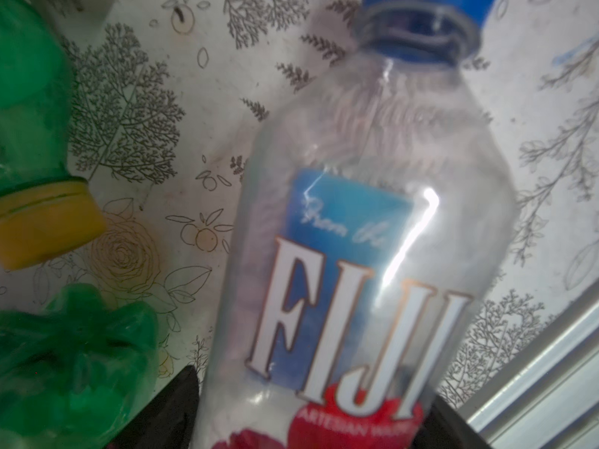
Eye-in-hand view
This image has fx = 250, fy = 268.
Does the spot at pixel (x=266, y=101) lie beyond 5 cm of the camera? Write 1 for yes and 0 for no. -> 1
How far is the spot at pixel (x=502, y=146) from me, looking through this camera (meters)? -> Roughly 0.099 m.
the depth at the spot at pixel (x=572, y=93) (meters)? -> Depth: 0.094 m.
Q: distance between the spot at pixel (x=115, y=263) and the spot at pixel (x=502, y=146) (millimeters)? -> Somewhere around 176 mm.
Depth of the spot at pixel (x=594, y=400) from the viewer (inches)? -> Its depth is about 4.6 in.
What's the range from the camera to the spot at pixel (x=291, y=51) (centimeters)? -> Depth: 9.8 cm.
